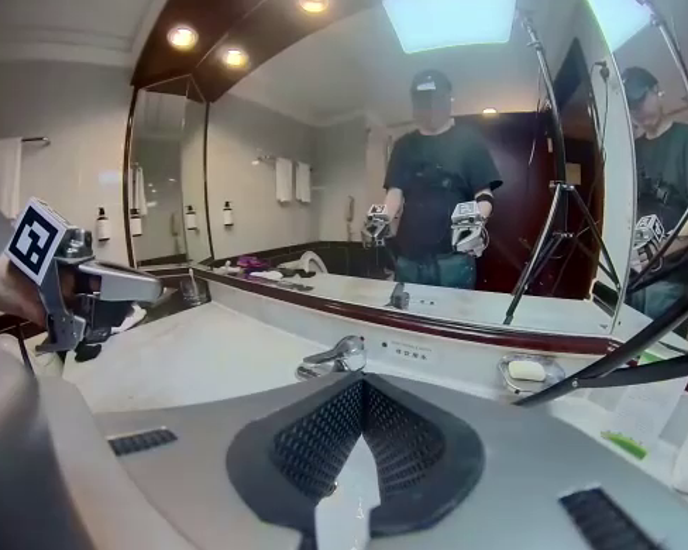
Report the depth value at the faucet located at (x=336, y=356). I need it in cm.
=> 33.4 cm
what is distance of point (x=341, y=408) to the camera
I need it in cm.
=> 9.2 cm
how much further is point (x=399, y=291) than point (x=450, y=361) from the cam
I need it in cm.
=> 20.6 cm
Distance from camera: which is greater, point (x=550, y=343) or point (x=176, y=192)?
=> Point (x=176, y=192)
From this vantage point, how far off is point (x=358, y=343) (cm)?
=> 35.3 cm
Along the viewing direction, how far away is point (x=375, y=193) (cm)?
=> 198.4 cm
